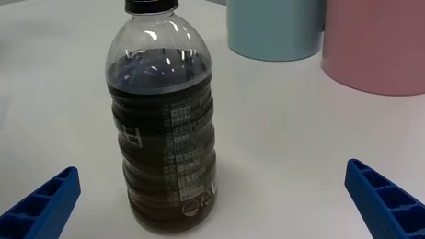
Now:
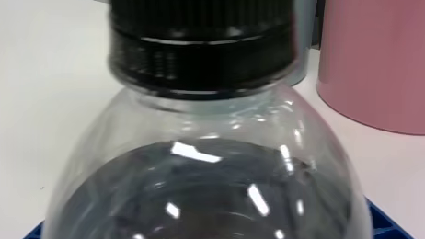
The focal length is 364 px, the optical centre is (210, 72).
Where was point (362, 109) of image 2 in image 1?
[346, 76]
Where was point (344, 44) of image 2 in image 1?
[335, 28]
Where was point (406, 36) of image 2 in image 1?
[372, 22]
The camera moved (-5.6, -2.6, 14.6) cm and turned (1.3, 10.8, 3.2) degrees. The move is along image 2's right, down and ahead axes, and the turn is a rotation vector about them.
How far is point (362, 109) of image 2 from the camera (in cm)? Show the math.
Match in image 1: (346, 76)
Lens distortion: small
Without the rotation = (346, 76) rotated by (-1.3, -10.8, -3.2) degrees = (272, 79)
Disparity in x = 272 − 362 = -90 px
Pixels from centre = 272 − 210 = 62 px
Depth = (focal length × move right − pixels from centre × move ahead) ÷ disparity = (364 × (-5.6) − 62 × 14.6) ÷ (-90) = (-2038.4 − 905.2) ÷ (-90) = -2943.6 ÷ (-90) = 32.7 cm
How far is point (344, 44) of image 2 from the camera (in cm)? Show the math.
Match in image 1: (335, 28)
Lens distortion: small
Without the rotation = (335, 28) rotated by (-1.3, -10.8, -3.2) degrees = (260, 33)
Disparity in x = 260 − 344 = -84 px
Pixels from centre = 260 − 210 = 50 px
Depth = (focal length × move right − pixels from centre × move ahead) ÷ disparity = (364 × (-5.6) − 50 × 14.6) ÷ (-84) = (-2038.4 − 730) ÷ (-84) = -2768.4 ÷ (-84) = 33.0 cm
